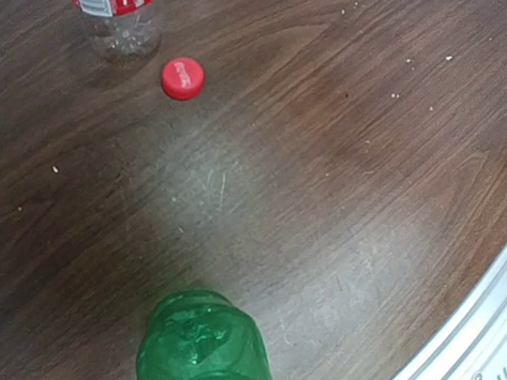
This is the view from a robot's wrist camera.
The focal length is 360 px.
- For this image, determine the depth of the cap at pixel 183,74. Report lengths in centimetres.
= 24.0
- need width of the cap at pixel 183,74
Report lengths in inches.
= 1.1
